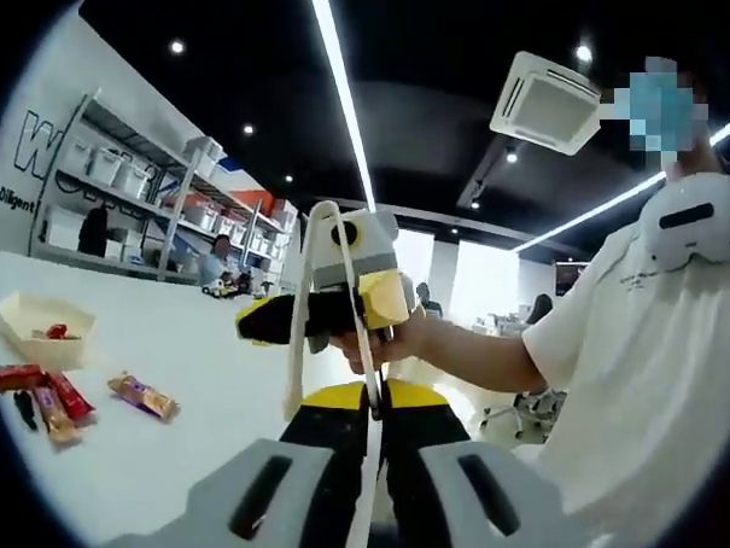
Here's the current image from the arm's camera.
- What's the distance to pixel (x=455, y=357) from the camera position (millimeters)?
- ~313 millimetres
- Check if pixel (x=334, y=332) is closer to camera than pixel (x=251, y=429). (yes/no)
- yes
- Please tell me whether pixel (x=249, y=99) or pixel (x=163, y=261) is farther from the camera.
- pixel (x=249, y=99)
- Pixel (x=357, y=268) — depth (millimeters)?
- ~210 millimetres
